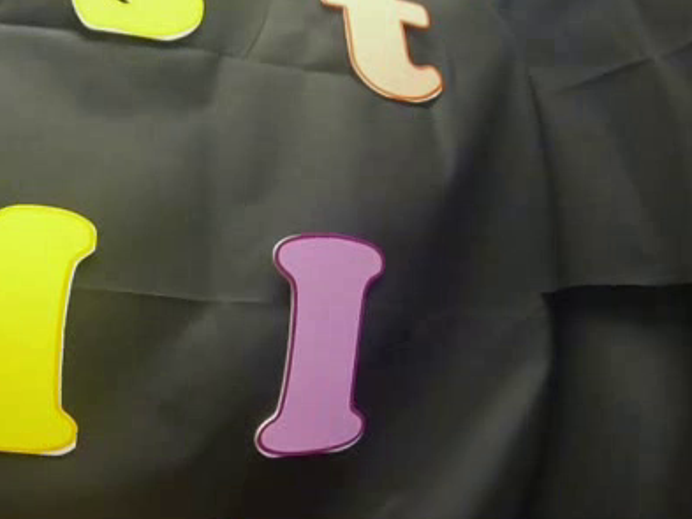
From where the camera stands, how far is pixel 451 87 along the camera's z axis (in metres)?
1.002

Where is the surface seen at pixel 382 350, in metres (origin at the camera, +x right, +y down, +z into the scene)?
(0.054, 0.134, 0.752)

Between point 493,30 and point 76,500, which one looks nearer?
point 76,500

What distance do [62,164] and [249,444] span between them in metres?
0.439

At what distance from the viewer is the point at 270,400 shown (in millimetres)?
653

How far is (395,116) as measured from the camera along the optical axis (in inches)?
35.11

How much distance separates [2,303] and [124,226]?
0.171 meters

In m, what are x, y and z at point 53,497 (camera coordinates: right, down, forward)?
(-0.297, 0.302, 0.504)

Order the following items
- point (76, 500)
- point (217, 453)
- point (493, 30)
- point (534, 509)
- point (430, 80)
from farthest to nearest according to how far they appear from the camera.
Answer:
point (493, 30), point (430, 80), point (534, 509), point (217, 453), point (76, 500)

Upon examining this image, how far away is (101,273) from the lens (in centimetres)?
56.8

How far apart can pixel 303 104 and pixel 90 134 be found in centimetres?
32.7

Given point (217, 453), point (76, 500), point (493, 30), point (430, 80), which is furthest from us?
point (493, 30)

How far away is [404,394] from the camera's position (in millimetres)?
766

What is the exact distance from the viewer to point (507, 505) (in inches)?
33.69

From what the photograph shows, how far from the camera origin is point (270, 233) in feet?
2.278

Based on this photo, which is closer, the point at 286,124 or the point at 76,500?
the point at 76,500

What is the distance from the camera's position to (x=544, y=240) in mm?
983

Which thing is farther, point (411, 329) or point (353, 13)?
point (353, 13)

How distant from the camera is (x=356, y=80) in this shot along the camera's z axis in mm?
888

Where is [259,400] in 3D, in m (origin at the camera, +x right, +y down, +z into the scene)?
(-0.096, 0.188, 0.646)

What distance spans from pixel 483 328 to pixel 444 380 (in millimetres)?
116

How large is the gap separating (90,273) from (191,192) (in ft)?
0.555

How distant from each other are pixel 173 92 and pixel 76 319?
37.2cm
